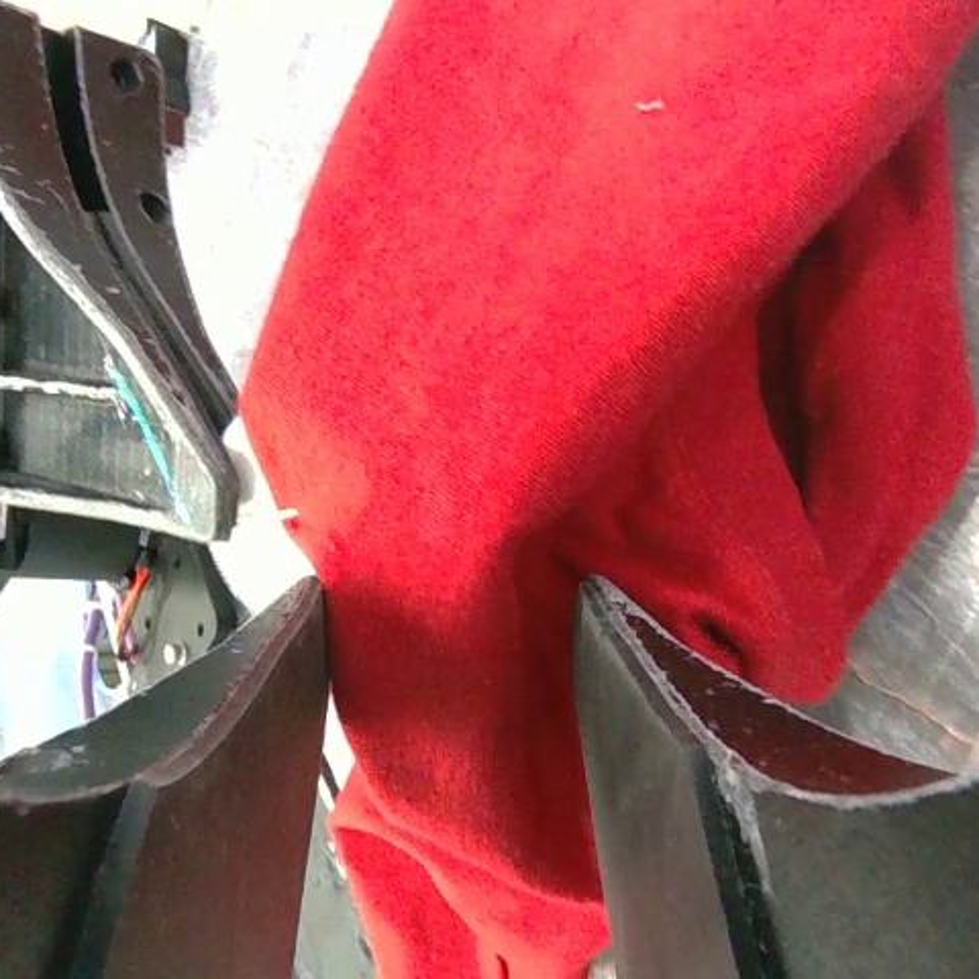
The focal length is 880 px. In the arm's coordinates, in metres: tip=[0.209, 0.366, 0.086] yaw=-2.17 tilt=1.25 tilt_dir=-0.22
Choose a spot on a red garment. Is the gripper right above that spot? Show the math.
Red garment: pixel (588, 382)
Spot straight below the gripper: (451, 591)
Gap right in the picture ~ 0.036 m
Gap up in the picture ~ 0.027 m
Picture right, in the arm's axes = (cos(yaw), sin(yaw)) = (cos(-2.17), sin(-2.17)) = (-0.564, -0.826)
Picture up, in the arm's axes = (-sin(yaw), cos(yaw)) = (0.826, -0.564)
Move = gap right * picture right + gap up * picture up = 0.036 * (-0.564, -0.826) + 0.027 * (0.826, -0.564) = (0.002, -0.045) m
New position = tip + move = (0.209, 0.366) + (0.002, -0.045) = (0.211, 0.321) m
Distance to move = sqrt(0.002**2 + (-0.045)**2) = 0.045 m
Lined up (within 0.02 m)? 0.045 >= 0.02, so no
